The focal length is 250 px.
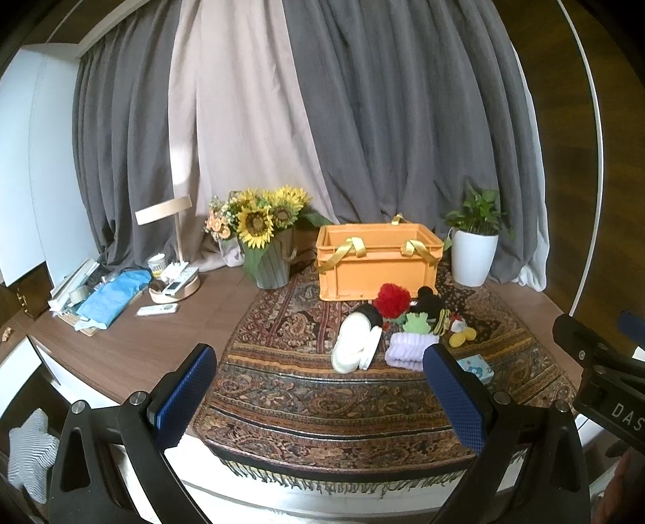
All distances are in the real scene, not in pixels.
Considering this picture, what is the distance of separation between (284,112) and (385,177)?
1.158 ft

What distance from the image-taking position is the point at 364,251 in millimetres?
532

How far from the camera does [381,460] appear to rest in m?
0.24

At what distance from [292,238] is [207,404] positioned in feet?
1.52

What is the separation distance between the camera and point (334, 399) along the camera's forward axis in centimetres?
33.9

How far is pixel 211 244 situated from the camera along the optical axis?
881mm

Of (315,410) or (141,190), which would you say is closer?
(315,410)

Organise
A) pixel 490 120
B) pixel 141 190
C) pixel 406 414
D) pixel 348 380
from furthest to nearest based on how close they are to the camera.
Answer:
pixel 141 190
pixel 490 120
pixel 348 380
pixel 406 414

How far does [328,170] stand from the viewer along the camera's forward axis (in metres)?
0.76

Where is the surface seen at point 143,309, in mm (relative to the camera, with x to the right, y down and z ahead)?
(-531, 136, 595)

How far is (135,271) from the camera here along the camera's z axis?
788 millimetres

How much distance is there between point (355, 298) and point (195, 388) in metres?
0.52

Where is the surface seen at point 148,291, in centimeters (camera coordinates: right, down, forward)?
(-61.3, 9.7, 72.1)

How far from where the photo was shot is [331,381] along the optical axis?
0.37m

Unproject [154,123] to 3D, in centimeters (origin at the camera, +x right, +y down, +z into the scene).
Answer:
(-59.7, -50.9, 64.6)

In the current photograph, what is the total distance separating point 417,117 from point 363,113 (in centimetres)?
15.4

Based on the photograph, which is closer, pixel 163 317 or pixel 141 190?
pixel 163 317

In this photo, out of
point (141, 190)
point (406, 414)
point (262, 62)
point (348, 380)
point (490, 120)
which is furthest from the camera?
point (141, 190)

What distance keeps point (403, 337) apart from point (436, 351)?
12.69 inches

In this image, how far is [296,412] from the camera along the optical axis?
1.047 ft

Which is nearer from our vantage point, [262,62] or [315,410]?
[315,410]

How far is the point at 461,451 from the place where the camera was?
0.22 m

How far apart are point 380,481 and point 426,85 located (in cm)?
91.1
